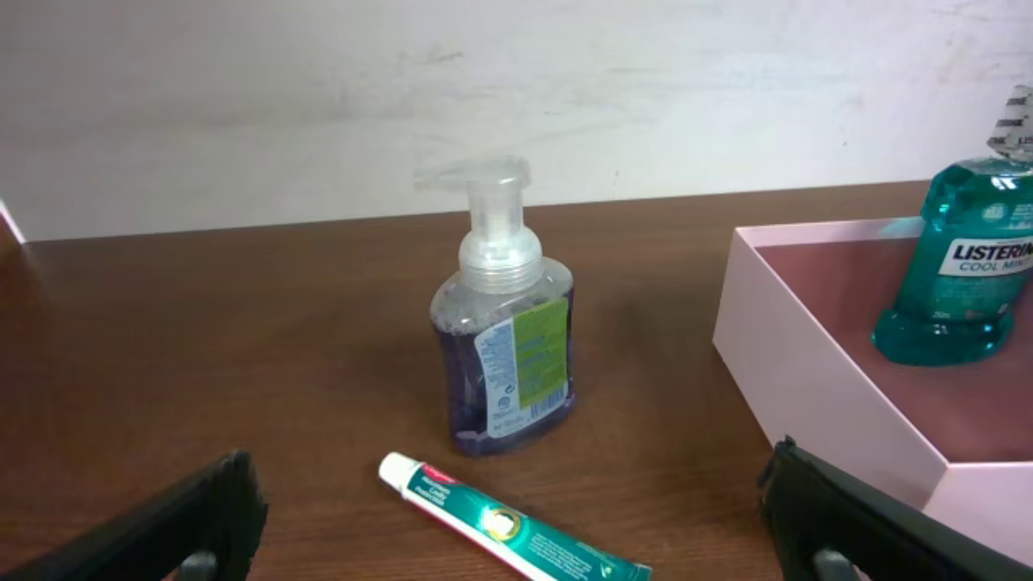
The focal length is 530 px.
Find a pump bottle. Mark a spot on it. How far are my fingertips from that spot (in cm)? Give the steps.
Where the fingertips would meet: pixel (513, 476), depth ≈ 9.5 cm
Pump bottle: pixel (504, 323), depth ≈ 25.6 cm
Forward = object depth - fingertip depth = 25.6 - 9.5 = 16.1 cm
Right of the fingertips ≈ -0.6 cm
Down from the fingertips ≈ -1.8 cm
Total distance = √(forward² + right² + down²) = √(16.1² + (-0.6)² + (-1.8)²) = 16.2 cm
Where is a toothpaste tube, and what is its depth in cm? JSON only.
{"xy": [517, 525], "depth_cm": 24.8}
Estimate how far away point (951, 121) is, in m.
0.592
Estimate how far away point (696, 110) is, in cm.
57.0
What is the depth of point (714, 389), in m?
0.345
